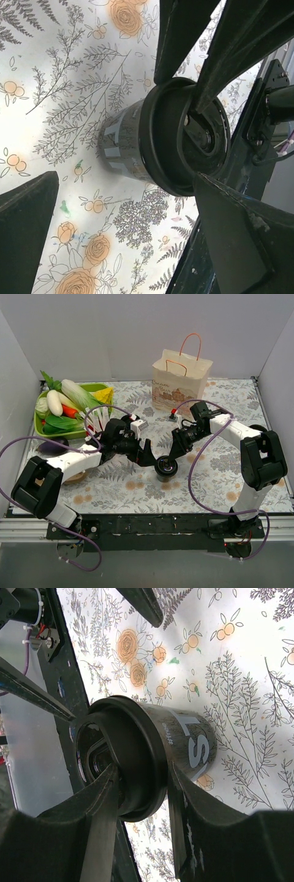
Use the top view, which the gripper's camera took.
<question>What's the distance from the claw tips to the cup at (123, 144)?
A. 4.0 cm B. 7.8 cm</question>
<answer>A</answer>
